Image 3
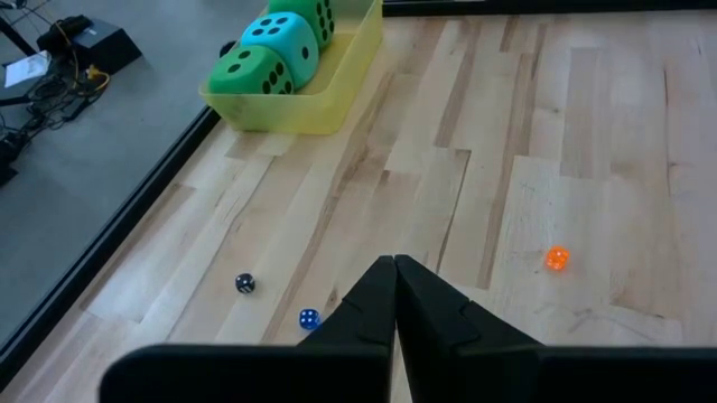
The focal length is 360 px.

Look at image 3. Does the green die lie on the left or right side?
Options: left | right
left
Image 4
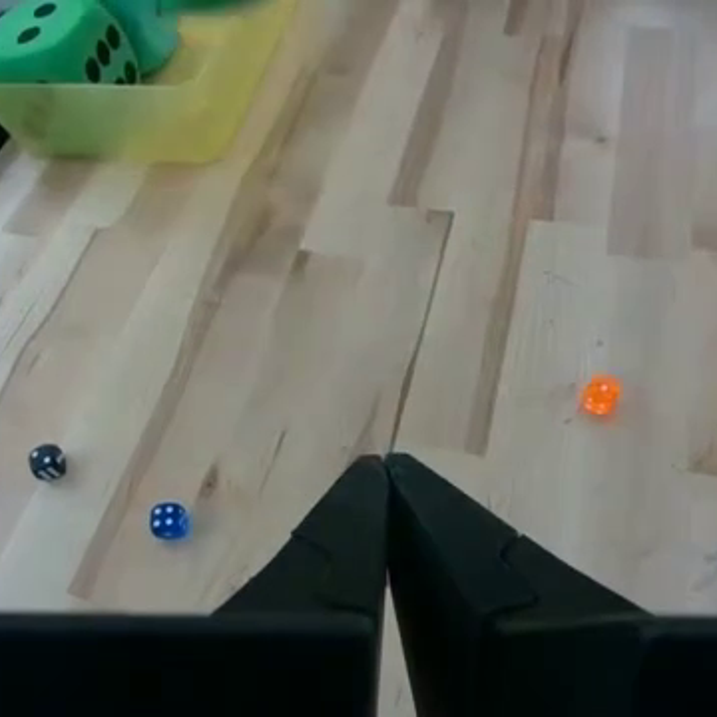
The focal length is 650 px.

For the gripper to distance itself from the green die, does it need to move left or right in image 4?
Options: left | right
right
